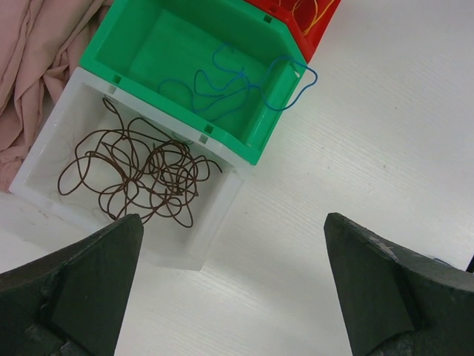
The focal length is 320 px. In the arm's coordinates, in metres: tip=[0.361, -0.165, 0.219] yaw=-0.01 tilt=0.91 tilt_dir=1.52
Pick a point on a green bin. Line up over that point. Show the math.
Green bin: at (103, 55)
Where the gripper would land: (226, 201)
Error right in the image ≈ -0.109 m
Error up in the image ≈ 0.132 m
Image right, in the arm's axes = (cos(yaw), sin(yaw)) = (cos(-0.01), sin(-0.01)) = (1.000, -0.010)
Image up, in the arm's axes = (-sin(yaw), cos(yaw)) = (0.010, 1.000)
Move = error right × image right + error up × image up = -0.109 × (1.000, -0.010) + 0.132 × (0.010, 1.000) = (-0.108, 0.133) m
New position = tip + move = (0.361, -0.165) + (-0.108, 0.133) = (0.253, -0.032) m
Distance to move = √((-0.108)² + 0.133²) = 0.171 m
Lined up to begin with (within 0.02 m)? 0.171 ≥ 0.02, so no
